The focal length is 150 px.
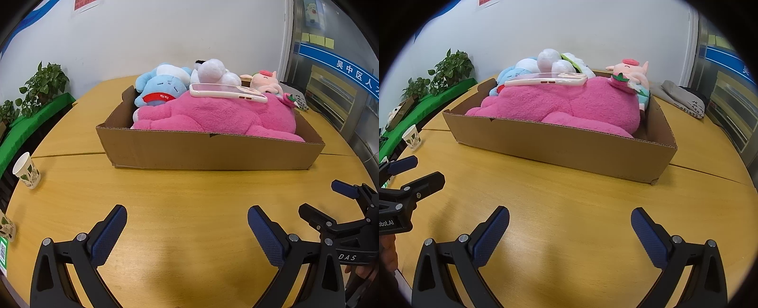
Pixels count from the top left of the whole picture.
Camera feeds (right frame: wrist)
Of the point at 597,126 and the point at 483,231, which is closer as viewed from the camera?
the point at 483,231

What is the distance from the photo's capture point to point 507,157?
250 mm

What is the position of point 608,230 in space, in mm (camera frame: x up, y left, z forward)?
(-83, -48, 164)

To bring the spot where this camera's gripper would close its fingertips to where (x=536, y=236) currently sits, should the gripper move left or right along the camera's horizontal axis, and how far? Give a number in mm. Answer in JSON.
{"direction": "left", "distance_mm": 42}

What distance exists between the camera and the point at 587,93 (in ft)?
0.691

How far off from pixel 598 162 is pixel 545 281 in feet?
0.554

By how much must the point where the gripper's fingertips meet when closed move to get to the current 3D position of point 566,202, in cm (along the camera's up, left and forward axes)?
(-1.5, 0.6, 6.4)

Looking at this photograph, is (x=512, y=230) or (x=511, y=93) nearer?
(x=512, y=230)

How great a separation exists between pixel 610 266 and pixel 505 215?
0.127 m

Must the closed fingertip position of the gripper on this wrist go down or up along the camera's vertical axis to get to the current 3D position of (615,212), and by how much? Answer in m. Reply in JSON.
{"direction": "down", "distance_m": 0.028}

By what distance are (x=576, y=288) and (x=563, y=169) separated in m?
0.171

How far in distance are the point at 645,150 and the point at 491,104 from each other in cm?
31.3

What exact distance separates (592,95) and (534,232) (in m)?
0.211

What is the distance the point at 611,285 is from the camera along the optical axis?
117 mm

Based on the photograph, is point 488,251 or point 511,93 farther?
point 511,93

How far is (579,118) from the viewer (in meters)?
0.210

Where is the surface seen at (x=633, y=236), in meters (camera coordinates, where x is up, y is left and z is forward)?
(-0.092, -0.080, 0.155)

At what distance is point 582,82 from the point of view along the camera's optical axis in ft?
0.677

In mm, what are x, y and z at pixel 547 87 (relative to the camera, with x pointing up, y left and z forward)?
(123, 36, 214)

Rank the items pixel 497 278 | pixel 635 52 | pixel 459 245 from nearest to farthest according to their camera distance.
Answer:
pixel 459 245 → pixel 497 278 → pixel 635 52

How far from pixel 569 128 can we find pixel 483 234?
139mm

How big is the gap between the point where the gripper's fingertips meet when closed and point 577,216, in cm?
5.9

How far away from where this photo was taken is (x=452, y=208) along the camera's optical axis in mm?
173

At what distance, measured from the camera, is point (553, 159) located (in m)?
0.225

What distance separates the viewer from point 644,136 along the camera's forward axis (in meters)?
0.288

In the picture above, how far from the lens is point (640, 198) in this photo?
193 millimetres

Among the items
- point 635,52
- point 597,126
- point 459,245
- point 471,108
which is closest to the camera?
point 459,245
